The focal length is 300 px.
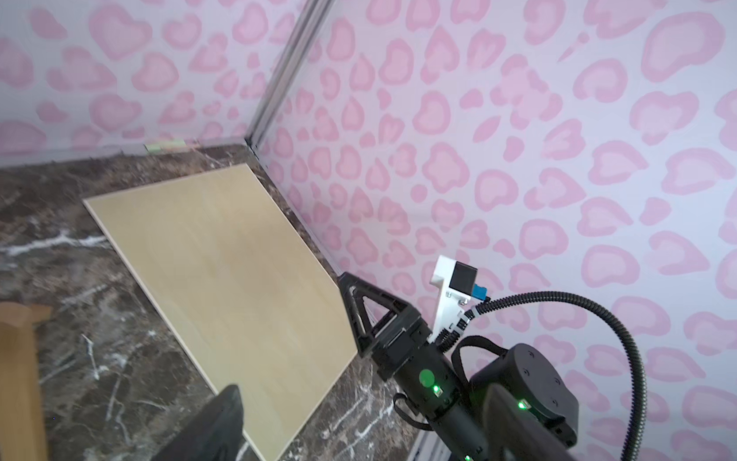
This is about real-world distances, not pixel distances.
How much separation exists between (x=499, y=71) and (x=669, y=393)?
544 millimetres

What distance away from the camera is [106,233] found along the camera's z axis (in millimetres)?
423

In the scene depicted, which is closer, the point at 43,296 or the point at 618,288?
the point at 43,296

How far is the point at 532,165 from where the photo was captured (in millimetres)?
482

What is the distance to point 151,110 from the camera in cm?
52.0

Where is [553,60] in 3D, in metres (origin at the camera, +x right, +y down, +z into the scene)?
(0.264, -0.227, 0.431)

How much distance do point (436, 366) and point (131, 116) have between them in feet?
1.981

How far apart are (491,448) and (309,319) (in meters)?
0.502

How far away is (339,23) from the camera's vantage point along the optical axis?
575 millimetres

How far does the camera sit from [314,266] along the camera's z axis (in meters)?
0.636

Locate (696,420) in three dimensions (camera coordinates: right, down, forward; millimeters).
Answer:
(507, 274, 469)

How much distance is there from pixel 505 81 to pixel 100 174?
2.153 ft

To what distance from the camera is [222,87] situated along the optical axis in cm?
58.3

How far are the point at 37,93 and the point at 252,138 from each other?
0.387 meters

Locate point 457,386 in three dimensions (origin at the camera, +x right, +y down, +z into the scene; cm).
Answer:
(8.7, 14.4, 29.4)

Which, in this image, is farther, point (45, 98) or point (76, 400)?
point (45, 98)

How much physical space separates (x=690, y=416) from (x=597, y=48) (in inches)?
21.23

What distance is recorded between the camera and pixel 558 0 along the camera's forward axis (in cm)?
40.9

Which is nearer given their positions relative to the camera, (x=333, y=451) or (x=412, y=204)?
(x=333, y=451)

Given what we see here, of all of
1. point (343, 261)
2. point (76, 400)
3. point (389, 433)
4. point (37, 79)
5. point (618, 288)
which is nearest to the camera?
point (76, 400)

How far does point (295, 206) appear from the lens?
780 millimetres

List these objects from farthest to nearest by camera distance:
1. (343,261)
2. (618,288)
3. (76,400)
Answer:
(343,261) → (618,288) → (76,400)

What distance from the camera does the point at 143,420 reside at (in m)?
0.352
